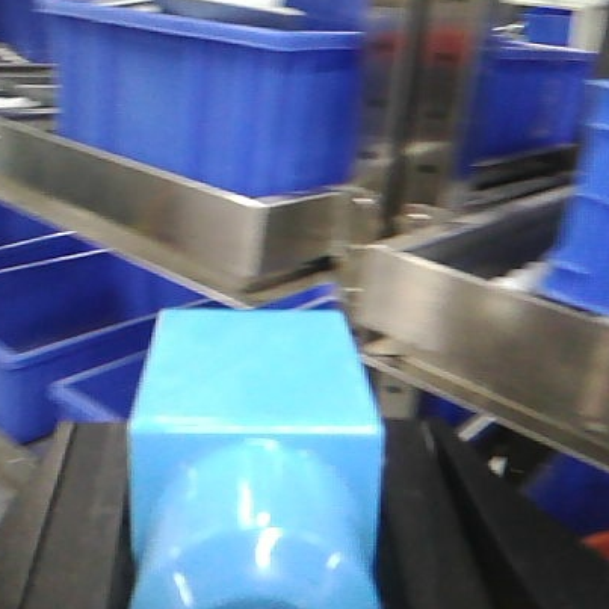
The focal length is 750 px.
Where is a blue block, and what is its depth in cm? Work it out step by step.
Position in the image: (257, 432)
Endpoints: (130, 484), (380, 484)
Size in pixels = 380 - 130 = 250 px
Real size ≈ 3.2 cm
Depth = focal length * real size / size in pixels = 750 * 3.2 / 250 = 9.6 cm
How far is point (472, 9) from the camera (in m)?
0.646
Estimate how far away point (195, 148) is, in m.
0.740
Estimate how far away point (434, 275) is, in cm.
60.7
